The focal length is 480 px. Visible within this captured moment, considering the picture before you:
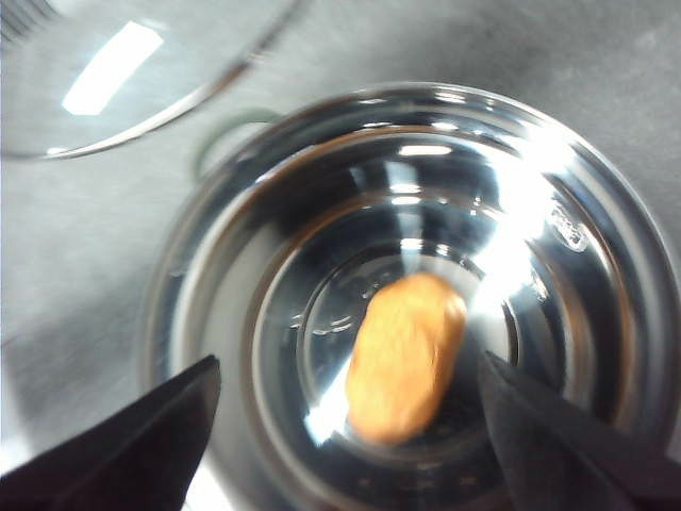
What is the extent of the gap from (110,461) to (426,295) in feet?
0.617

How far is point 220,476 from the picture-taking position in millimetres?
214

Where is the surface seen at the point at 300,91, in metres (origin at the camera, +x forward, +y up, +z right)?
(0.434, 0.147, -0.044)

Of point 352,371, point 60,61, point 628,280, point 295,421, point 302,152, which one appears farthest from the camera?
point 60,61

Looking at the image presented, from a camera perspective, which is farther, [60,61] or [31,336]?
[60,61]

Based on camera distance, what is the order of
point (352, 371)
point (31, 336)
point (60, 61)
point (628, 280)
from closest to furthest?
1. point (628, 280)
2. point (352, 371)
3. point (31, 336)
4. point (60, 61)

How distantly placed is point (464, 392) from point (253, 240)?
155mm

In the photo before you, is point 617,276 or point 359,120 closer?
point 617,276

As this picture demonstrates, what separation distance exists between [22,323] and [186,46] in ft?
0.974

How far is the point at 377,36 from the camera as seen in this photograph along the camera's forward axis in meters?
0.439

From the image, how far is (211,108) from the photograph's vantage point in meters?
0.447

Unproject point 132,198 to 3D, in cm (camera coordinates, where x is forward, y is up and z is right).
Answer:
(42.9, 4.9, -19.3)

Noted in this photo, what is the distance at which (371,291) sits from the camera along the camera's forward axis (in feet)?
1.038

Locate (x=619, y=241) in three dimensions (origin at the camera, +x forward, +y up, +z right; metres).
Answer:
(0.210, 0.006, 0.117)

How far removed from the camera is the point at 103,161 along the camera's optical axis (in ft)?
1.475

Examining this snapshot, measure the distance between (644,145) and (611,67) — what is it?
2.90 inches

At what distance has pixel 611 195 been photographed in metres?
0.210

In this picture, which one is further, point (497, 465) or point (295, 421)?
point (295, 421)

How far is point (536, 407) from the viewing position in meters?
0.095

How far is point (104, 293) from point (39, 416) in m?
0.104

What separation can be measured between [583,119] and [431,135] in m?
0.188

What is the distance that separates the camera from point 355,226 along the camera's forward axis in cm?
32.5

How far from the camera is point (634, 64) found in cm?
38.0
